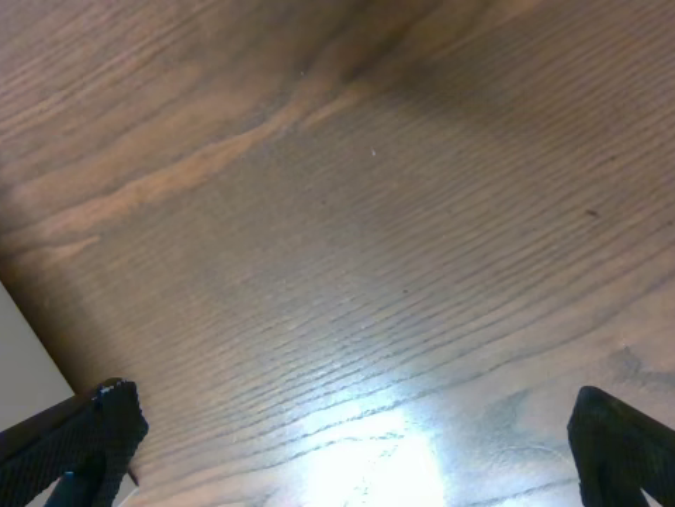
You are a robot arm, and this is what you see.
[INFO] line length pixel 670,45 to pixel 18,286 (millimeters): 388
[INFO] line length pixel 456,364 to pixel 101,83 (millimeters): 257
[INFO] line length pixel 516,354 to pixel 47,478 (millimeters): 224
[INFO] pixel 72,248 camera depth (millimeters): 277
